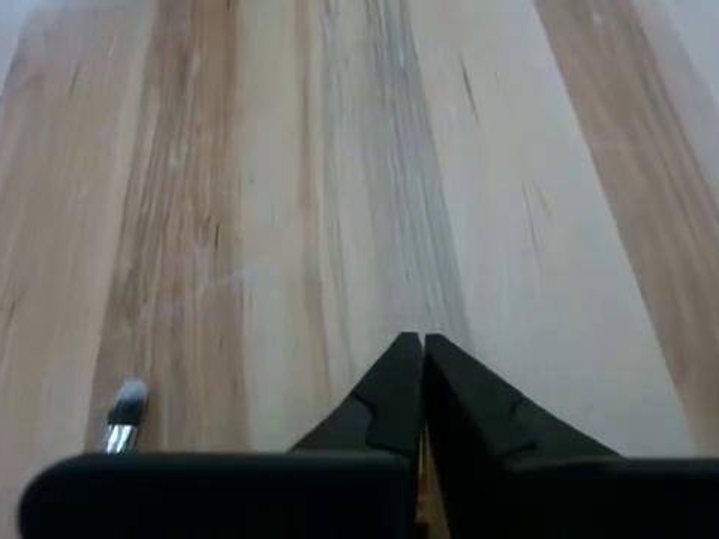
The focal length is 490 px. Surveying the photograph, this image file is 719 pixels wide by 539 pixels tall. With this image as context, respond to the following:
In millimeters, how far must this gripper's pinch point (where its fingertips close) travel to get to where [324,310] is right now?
25

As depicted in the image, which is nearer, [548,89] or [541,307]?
[541,307]

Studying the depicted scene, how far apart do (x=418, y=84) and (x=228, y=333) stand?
0.268 ft

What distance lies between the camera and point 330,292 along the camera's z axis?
0.11m

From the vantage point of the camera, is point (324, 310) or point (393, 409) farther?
point (324, 310)

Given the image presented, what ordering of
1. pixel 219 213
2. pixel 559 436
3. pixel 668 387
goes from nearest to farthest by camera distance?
pixel 559 436 < pixel 668 387 < pixel 219 213

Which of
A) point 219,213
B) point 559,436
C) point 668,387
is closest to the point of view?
point 559,436

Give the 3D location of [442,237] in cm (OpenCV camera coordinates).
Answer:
(2.0, -0.8, 11.5)

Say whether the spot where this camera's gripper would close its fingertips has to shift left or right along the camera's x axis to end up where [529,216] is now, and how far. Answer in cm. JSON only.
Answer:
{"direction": "right", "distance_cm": 2.6}

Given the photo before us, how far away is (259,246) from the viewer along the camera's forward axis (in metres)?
0.12

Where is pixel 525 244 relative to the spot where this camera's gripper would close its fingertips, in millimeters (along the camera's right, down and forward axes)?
(24, -25, 4)

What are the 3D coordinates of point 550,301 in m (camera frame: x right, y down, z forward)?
(0.042, 0.007, 0.106)

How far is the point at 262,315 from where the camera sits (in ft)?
0.36

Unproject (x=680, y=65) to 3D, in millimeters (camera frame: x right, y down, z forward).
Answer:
(87, -55, 127)

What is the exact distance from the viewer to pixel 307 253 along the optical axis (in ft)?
0.38

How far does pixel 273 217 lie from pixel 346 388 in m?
0.04

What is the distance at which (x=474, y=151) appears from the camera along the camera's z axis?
0.12 m

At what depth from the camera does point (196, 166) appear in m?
0.13

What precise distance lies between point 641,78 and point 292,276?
0.348ft

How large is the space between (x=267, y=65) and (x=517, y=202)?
3.12 inches

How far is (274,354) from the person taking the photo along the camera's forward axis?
10.8 centimetres

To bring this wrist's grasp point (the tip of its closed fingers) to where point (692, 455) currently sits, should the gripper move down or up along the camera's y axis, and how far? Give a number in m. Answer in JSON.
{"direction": "down", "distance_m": 0.017}

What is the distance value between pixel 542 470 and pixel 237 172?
103 mm

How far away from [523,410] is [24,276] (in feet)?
0.38

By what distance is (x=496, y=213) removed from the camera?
0.380 ft

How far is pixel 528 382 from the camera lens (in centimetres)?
10.0
